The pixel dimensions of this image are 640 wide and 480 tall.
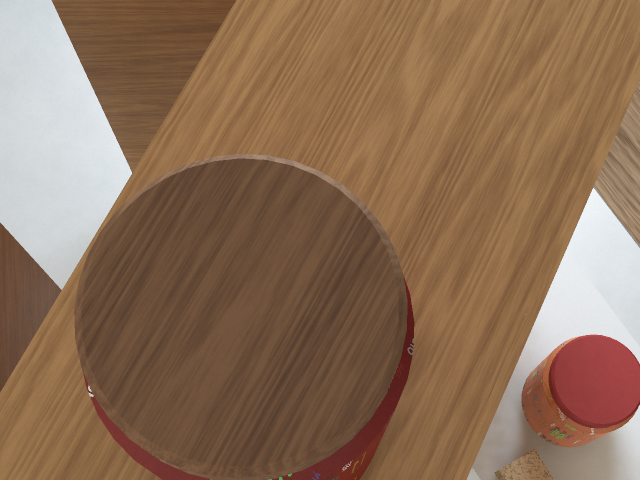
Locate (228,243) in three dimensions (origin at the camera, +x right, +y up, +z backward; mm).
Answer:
(-20, -1, -212)

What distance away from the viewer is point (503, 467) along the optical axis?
90.5 cm

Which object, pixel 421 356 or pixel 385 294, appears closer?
pixel 385 294

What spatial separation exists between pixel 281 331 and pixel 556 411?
0.684 metres

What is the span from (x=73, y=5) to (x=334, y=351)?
1.778 ft

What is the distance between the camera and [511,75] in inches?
15.04

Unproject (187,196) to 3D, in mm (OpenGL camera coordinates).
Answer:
(-29, 10, -215)

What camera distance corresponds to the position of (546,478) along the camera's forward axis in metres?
0.901

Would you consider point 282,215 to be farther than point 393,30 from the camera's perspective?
No

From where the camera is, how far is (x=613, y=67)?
0.383 metres

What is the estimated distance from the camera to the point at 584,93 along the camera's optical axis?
0.380 metres

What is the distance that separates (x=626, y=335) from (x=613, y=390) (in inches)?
6.06

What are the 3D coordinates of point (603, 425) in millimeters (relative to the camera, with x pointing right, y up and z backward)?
(239, -156, -822)

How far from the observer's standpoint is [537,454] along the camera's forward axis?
2.979 feet

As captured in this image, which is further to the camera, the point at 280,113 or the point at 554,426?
the point at 554,426

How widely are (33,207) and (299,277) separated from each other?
2.818 ft

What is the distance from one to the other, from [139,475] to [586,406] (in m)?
0.574

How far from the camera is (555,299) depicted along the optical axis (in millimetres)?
982

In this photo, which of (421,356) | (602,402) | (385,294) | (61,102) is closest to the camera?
(385,294)

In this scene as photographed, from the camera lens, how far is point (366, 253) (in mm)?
211

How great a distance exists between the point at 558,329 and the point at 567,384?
0.147 metres

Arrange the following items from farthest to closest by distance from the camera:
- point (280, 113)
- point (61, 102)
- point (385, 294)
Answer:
point (61, 102) > point (280, 113) > point (385, 294)

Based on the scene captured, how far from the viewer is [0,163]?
103.1 centimetres
